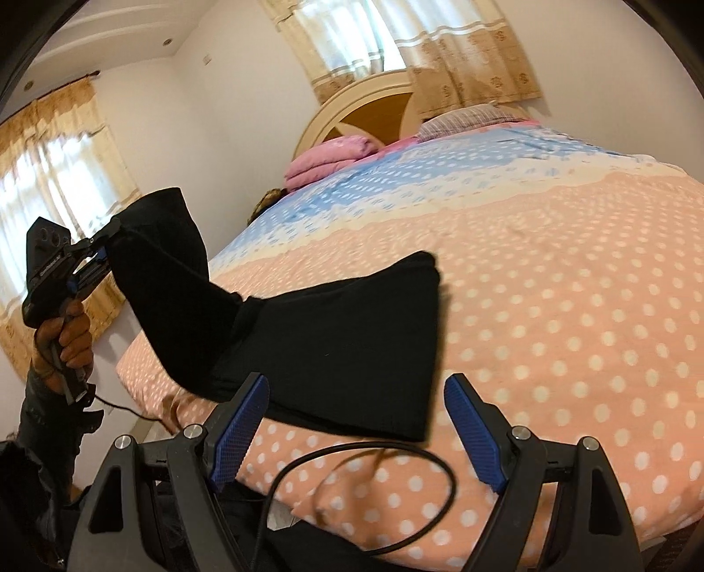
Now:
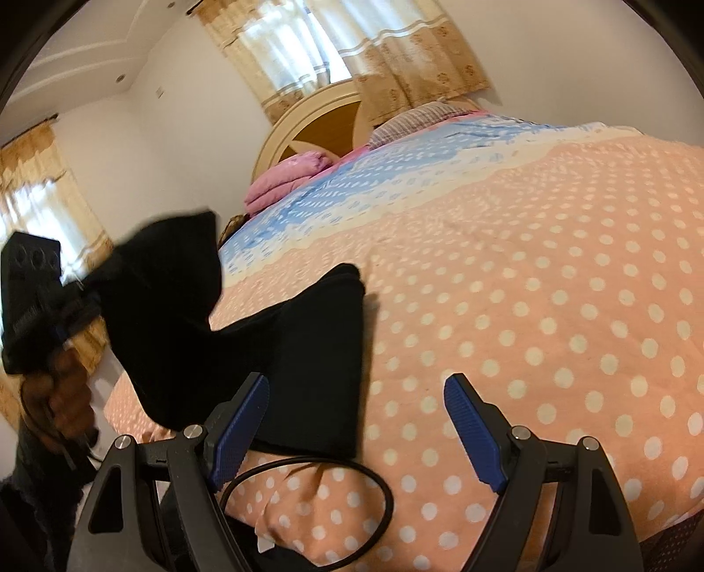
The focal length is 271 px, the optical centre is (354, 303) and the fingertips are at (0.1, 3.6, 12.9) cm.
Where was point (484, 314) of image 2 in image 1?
[555, 320]
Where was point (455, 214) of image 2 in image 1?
[517, 221]
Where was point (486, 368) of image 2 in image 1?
[555, 368]
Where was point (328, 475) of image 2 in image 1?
[391, 459]
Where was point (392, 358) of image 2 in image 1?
[466, 349]
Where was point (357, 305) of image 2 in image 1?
[433, 293]
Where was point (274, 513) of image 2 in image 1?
[325, 494]
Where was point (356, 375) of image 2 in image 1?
[430, 362]
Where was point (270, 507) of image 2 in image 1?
[322, 488]
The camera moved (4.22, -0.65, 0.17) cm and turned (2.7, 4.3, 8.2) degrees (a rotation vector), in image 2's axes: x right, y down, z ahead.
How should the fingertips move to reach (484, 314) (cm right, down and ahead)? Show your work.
Same point in image 1: (555, 320)
Lens distortion: too large to triangulate
Depth ≈ 14.5 cm
Right of the camera ≈ 7.6 cm
Down from the camera ≈ 0.6 cm
Offset = (right, down, depth) − fingertips = (7.6, 0.6, 14.5) − (0.1, 3.6, 12.9) = (7.5, -3.0, 1.6) cm
If I closed now, would that point be between the fingertips? no
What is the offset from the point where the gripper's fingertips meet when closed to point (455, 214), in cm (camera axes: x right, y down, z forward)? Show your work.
Same point in image 1: (517, 221)
Lens distortion: too large to triangulate
Depth ≈ 28.0 cm
Right of the camera ≈ 11.5 cm
Down from the camera ≈ -10.1 cm
Offset = (right, down, depth) − fingertips = (11.5, -10.1, 28.0) − (0.1, 3.6, 12.9) = (11.4, -13.7, 15.1) cm
If I closed now, would that point be between the fingertips? no
